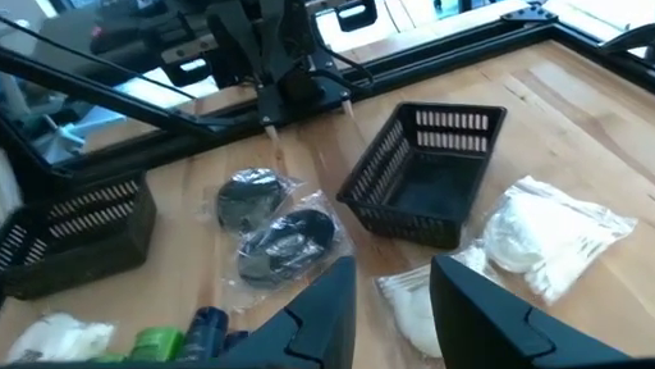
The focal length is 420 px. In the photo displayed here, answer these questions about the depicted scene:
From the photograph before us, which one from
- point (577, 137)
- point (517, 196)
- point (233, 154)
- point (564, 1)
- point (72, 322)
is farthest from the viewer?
point (564, 1)

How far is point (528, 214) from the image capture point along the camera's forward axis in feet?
1.046

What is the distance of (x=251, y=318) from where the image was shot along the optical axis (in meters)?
0.347

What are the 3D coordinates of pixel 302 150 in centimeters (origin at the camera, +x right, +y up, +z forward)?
(-2.9, 4.1, 51.7)

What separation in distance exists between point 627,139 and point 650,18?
2399 millimetres

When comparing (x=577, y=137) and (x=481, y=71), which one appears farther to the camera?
(x=481, y=71)

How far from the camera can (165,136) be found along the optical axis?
0.601m

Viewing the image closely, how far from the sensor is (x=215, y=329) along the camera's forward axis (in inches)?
12.54

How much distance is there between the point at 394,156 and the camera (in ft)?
1.393

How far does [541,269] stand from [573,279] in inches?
0.93

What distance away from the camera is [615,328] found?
25.7 cm

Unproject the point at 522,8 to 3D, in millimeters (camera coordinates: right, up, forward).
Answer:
(301, 272, 625)

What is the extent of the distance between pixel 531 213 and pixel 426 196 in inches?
4.06

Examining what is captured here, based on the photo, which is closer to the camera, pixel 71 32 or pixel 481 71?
pixel 481 71

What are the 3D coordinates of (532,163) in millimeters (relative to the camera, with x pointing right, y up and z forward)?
(201, 21, 393)

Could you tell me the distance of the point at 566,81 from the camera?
482 mm

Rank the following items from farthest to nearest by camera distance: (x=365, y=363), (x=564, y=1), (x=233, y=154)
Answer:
(x=564, y=1) > (x=233, y=154) > (x=365, y=363)

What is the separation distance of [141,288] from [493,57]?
1.708 feet

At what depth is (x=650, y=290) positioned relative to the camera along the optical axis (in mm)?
268

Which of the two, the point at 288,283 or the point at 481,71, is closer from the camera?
the point at 288,283

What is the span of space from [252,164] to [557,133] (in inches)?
13.67

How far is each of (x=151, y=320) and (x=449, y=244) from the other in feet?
0.878

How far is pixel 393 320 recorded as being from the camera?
1.011 feet
